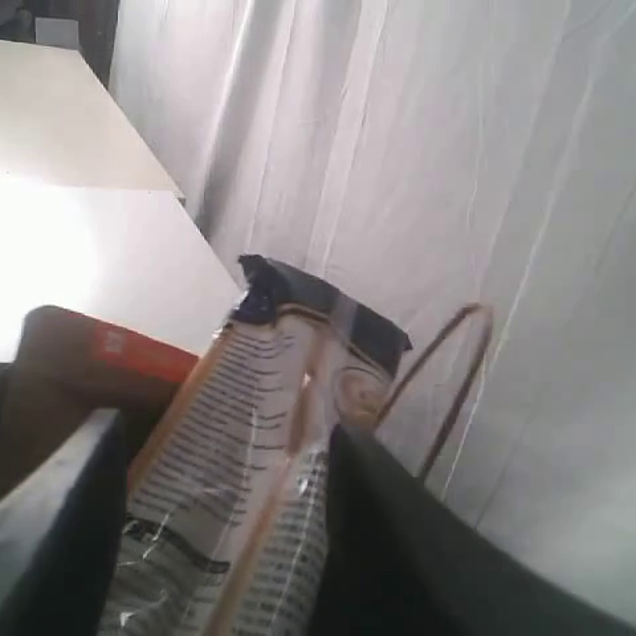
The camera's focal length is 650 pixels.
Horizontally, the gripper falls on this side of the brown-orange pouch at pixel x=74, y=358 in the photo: right
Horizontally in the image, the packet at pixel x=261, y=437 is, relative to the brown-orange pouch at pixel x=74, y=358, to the right.
